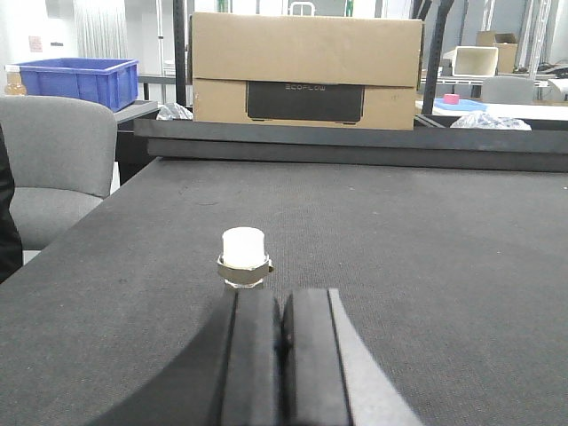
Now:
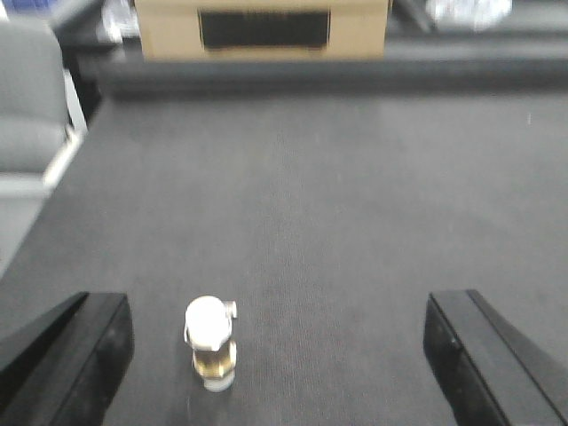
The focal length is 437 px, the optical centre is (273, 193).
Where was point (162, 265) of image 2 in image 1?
[192, 258]
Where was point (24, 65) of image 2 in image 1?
[82, 142]
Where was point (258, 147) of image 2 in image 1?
[293, 191]
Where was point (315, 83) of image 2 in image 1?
[349, 154]
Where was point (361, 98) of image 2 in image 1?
[394, 169]
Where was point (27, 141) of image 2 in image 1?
[69, 211]
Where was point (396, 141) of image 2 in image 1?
[432, 194]
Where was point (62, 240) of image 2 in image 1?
[94, 237]
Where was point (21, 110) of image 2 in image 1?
[70, 182]
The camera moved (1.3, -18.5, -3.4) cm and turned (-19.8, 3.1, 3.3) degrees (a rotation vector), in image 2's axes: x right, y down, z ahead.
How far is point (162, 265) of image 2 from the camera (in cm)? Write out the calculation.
Same point in image 1: (192, 258)
Lens distortion: small
Without the rotation = (192, 258) rotated by (19.8, -3.1, -3.3) degrees = (166, 111)
Parallax in y = 111 - 265 = -154 px
Pixels from centre = 111 - 193 = -82 px
Depth = (focal length * move down - pixels from centre * move ahead) / parallax = (437 * (-18.5) - (-82) * (-3.4)) / (-154) = (-8084.5 - 278.8) / (-154) = -8363.3 / (-154) = 54.3 cm
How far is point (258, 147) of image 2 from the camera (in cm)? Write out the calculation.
Same point in image 1: (293, 191)
Lens distortion: small
Without the rotation = (293, 191) rotated by (19.8, -3.1, -3.3) degrees = (265, 33)
Parallax in y = 33 - 147 = -114 px
Pixels from centre = 33 - 193 = -160 px
Depth = (focal length * move down - pixels from centre * move ahead) / parallax = (437 * (-18.5) - (-160) * (-3.4)) / (-114) = (-8084.5 - 544) / (-114) = -8628.5 / (-114) = 75.7 cm
